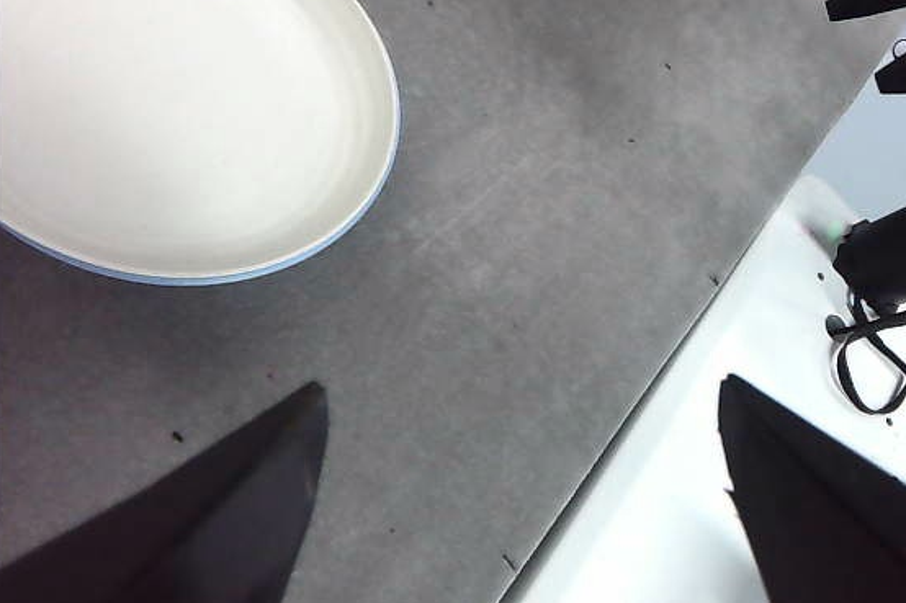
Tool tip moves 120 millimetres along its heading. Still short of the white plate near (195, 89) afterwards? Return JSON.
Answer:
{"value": true}
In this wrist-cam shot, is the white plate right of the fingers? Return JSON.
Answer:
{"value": false}
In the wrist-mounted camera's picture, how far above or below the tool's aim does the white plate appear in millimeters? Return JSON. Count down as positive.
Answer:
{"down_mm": -8}
